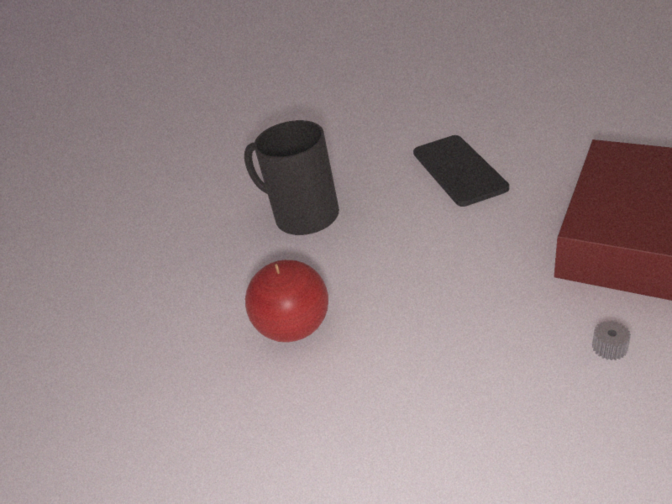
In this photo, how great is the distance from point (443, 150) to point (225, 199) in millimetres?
300

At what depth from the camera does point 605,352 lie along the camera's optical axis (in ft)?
1.82

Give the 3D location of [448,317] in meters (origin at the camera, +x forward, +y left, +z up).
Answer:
(0.624, -0.112, -0.066)

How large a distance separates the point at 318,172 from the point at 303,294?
0.604ft

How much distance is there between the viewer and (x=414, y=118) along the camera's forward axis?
36.63 inches

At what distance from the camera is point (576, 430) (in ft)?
1.68

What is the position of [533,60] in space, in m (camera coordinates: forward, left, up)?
(1.005, -0.317, 0.307)

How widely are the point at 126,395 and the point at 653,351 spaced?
0.49 m

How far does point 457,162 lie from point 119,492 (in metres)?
0.54

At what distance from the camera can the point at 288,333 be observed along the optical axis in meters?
0.60

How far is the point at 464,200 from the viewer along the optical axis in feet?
2.46

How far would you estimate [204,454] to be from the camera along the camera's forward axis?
0.55 m

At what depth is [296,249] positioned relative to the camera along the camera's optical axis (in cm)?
74.3

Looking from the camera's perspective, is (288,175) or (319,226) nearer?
(288,175)

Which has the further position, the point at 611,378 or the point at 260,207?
the point at 260,207

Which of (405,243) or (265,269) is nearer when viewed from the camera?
(265,269)

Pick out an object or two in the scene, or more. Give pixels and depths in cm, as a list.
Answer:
- mug [295,175]: 70.7 cm
- gear [611,340]: 54.8 cm
- phone [460,170]: 79.6 cm

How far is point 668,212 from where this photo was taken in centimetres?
60.6
